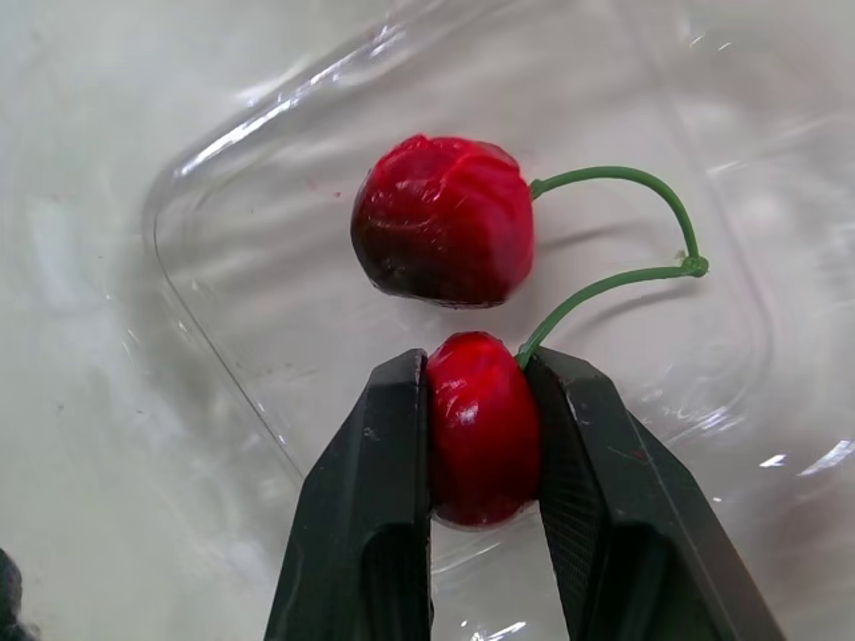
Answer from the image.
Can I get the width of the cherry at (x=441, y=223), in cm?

3.1

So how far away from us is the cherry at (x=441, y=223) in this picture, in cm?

8.2

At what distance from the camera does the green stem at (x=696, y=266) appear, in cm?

11.0

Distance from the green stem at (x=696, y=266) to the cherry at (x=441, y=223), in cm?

6.1

